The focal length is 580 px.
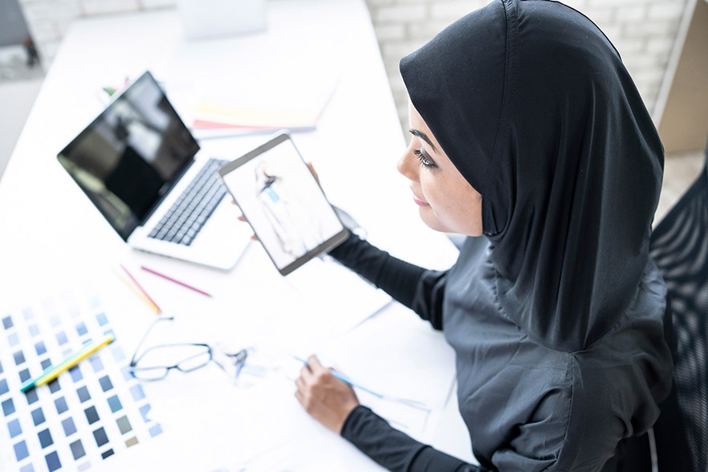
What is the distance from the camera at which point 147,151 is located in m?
1.15

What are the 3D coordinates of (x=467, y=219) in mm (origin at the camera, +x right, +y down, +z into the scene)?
(152, -22, 775)

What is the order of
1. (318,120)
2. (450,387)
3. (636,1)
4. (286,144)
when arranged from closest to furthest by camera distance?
1. (450,387)
2. (286,144)
3. (318,120)
4. (636,1)

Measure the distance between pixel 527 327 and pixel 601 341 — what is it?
93 millimetres

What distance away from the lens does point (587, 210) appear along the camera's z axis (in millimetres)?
642

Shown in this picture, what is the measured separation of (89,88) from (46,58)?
1.55 feet

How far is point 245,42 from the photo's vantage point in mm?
1624

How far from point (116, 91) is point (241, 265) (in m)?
0.64

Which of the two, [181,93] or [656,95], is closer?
[181,93]

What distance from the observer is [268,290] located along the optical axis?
1.05m

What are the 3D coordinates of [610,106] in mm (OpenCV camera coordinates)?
(269, -136, 606)

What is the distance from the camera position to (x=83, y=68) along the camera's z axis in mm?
1554

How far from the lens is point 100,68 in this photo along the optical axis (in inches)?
61.0

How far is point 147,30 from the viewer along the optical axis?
1.70m

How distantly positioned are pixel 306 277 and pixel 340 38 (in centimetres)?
82

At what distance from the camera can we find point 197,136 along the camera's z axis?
1350mm

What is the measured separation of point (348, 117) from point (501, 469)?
87cm

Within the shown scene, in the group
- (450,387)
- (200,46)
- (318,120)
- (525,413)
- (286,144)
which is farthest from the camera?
(200,46)

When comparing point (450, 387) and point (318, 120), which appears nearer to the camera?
point (450, 387)

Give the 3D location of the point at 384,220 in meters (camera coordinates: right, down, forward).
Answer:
(0.06, -0.03, 1.16)

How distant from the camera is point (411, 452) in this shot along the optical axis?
2.66ft

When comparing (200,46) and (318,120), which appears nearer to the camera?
(318,120)

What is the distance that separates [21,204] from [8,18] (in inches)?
34.4
